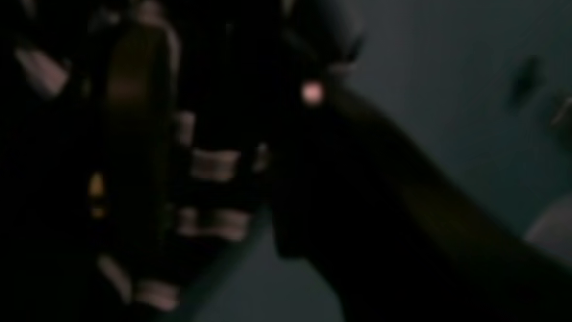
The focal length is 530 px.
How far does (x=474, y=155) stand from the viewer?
0.26 meters

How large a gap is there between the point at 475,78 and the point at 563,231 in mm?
81

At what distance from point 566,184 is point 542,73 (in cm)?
5.5

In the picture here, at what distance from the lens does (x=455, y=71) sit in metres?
0.25

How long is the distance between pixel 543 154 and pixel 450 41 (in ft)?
0.24

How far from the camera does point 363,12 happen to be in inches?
9.19

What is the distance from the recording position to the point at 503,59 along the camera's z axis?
0.27 metres

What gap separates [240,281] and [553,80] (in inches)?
7.23

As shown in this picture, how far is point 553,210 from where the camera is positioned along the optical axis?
277mm

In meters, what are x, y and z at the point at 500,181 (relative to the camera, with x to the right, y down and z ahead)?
(0.099, 0.008, 0.267)

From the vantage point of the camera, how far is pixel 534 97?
27.3 centimetres

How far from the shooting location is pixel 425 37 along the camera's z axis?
24.7cm

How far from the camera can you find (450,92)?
25.4 centimetres

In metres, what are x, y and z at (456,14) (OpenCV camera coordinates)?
(0.078, -0.069, 0.253)

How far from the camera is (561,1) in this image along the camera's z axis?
278 millimetres

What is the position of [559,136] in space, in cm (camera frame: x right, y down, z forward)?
(13.2, -1.3, 28.0)
